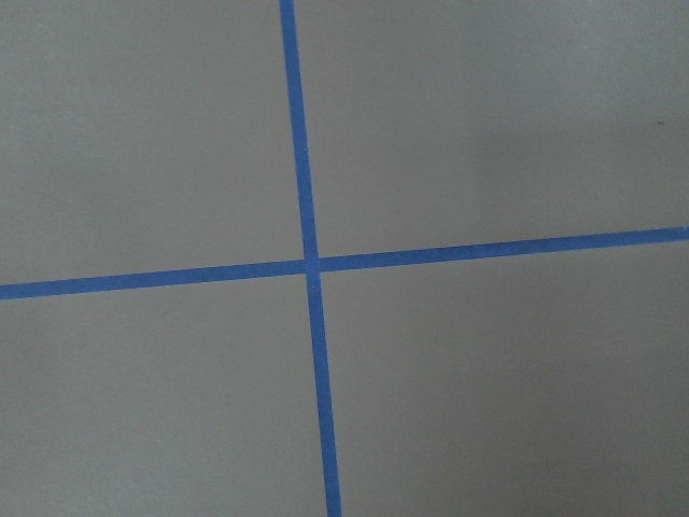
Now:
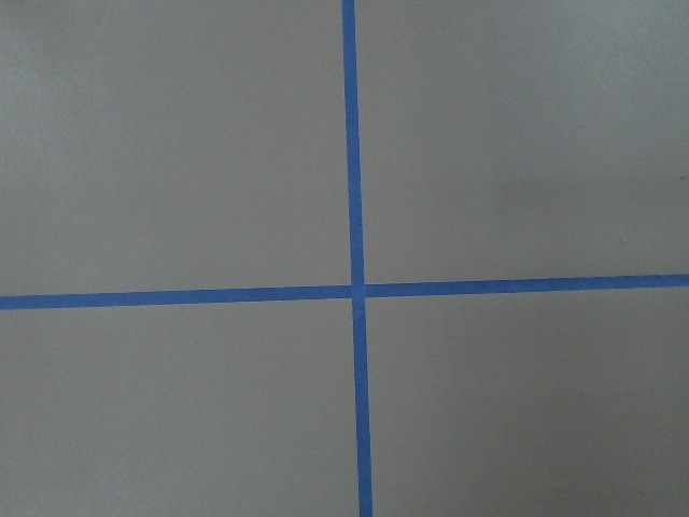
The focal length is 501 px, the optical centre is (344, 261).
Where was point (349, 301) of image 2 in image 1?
[302, 276]
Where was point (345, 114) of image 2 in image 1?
[287, 73]
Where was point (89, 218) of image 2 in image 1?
[16, 202]
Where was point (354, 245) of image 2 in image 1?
[305, 216]
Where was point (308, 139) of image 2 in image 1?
[249, 102]
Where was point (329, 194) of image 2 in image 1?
[275, 162]
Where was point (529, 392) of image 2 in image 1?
[500, 364]
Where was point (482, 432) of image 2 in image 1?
[452, 408]
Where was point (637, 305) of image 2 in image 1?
[614, 265]
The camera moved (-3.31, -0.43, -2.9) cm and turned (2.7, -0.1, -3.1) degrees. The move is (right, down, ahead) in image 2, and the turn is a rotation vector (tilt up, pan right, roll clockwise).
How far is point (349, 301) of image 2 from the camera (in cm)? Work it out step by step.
Same point in image 1: (302, 276)
Lens distortion: small
Corrected for the turn = (302, 276) rotated by (-2.7, 0.1, 3.1) degrees = (301, 297)
Disparity in x = 301 - 349 = -48 px
Pixels from centre = 301 - 344 = -43 px
Depth = (focal length × move right - pixels from centre × move ahead) / disparity = (501 × (-3.31) - (-43) × (-2.9)) / (-48) = (-1658.31 - 124.7) / (-48) = -1783.01 / (-48) = 37.1 cm
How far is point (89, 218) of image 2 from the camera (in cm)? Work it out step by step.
Same point in image 1: (16, 202)
Lens distortion: small
Corrected for the turn = (16, 202) rotated by (-2.7, 0.1, 3.1) degrees = (22, 208)
Disparity in x = 22 - 89 = -67 px
Pixels from centre = 22 - 344 = -322 px
Depth = (focal length × move right - pixels from centre × move ahead) / disparity = (501 × (-3.31) - (-322) × (-2.9)) / (-67) = (-1658.31 - 933.8) / (-67) = -2592.11 / (-67) = 38.7 cm
